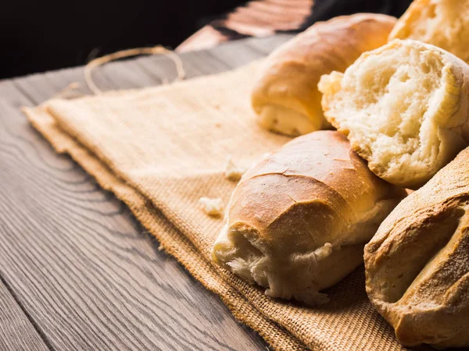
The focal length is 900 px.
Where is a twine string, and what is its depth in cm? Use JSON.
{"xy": [129, 54], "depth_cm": 93.6}
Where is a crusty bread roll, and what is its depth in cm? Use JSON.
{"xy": [304, 217], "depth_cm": 54.9}
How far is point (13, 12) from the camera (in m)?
1.062
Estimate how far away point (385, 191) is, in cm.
58.7
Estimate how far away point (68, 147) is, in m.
0.735
